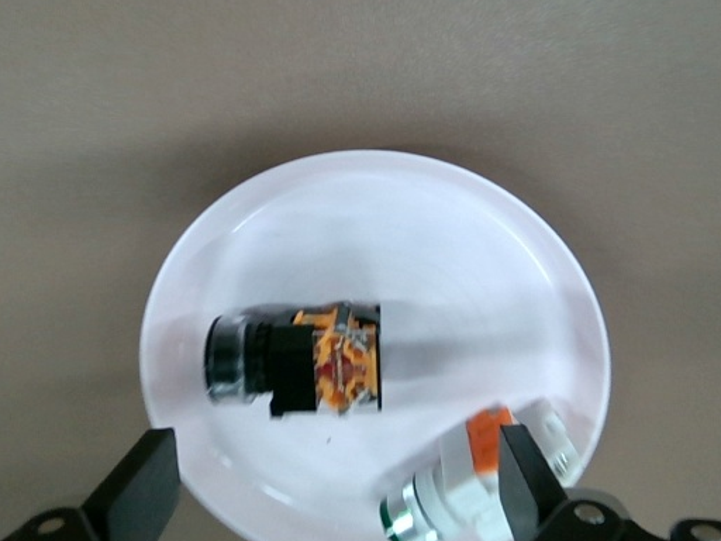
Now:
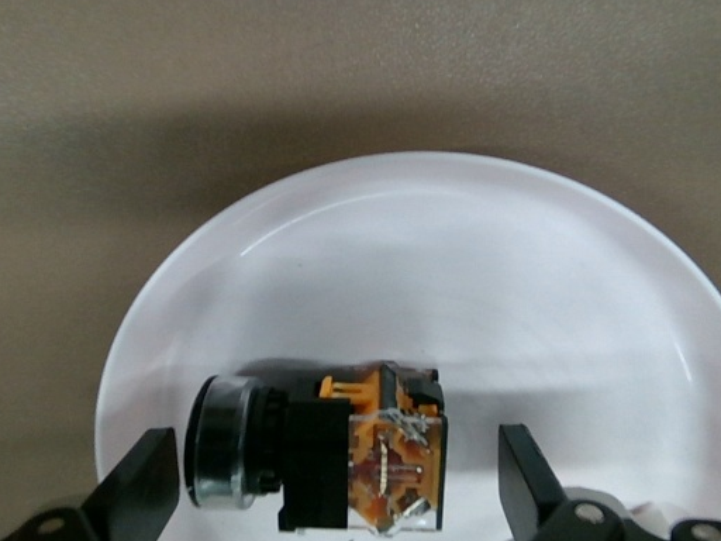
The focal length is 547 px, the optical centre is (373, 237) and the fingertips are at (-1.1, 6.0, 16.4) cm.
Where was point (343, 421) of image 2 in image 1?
[308, 336]
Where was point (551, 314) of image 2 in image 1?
[458, 261]
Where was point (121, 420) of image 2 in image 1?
[160, 351]
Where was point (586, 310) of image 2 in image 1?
[484, 259]
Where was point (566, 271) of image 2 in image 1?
[466, 230]
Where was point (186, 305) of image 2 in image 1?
[199, 269]
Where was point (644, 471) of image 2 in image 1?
[533, 370]
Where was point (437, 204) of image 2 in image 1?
[372, 187]
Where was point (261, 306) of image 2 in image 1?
[253, 265]
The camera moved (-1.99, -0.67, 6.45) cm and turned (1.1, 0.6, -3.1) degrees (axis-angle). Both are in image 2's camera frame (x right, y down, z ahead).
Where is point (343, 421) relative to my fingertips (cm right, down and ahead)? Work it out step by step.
Match in image 1: (308, 336)
Lens distortion: small
Without the rotation = (308, 336) rotated by (-1.1, -0.6, 3.1) degrees = (296, 343)
Disparity in y = 343 - 421 = -78 px
Pixels from centre = 343 - 237 = 106 px
Depth = (focal length * move down - pixels from centre * move ahead) / disparity = (547 * (-0.67) - 106 * 6.45) / (-78) = (-366.49 - 683.7) / (-78) = -1050.19 / (-78) = 13.5 cm
Right of the camera = (x - centre x) * depth / focal length = (343 - 373) * 13.5 / 547 = -0.7 cm
Down from the camera = (y - centre y) * depth / focal length = (421 - 237) * 13.5 / 547 = 4.5 cm
Offset = (right, down, depth) - fingertips = (-0.7, 4.5, 13.5) - (-1.1, 6.0, 16.4) = (0.4, -1.5, -2.9) cm
Is that point where the fingertips would close? maybe
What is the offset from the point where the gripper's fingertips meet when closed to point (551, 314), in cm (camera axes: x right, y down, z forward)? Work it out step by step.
Match in image 1: (458, 261)
Lens distortion: small
Without the rotation = (458, 261) rotated by (-1.1, -0.6, 3.1) degrees = (451, 276)
Disparity in x = 451 - 551 = -100 px
Pixels from centre = 451 - 373 = 78 px
Depth = (focal length * move right - pixels from centre * move ahead) / disparity = (547 * (-1.99) - 78 * 6.45) / (-100) = (-1088.53 - 503.1) / (-100) = -1591.63 / (-100) = 15.9 cm
Right of the camera = (x - centre x) * depth / focal length = (551 - 373) * 15.9 / 547 = 5.2 cm
Down from the camera = (y - centre y) * depth / focal length = (314 - 237) * 15.9 / 547 = 2.2 cm
Offset = (right, down, depth) - fingertips = (5.2, 2.2, 15.9) - (-1.1, 6.0, 16.4) = (6.3, -3.8, -0.5) cm
Is that point where the fingertips would close? no
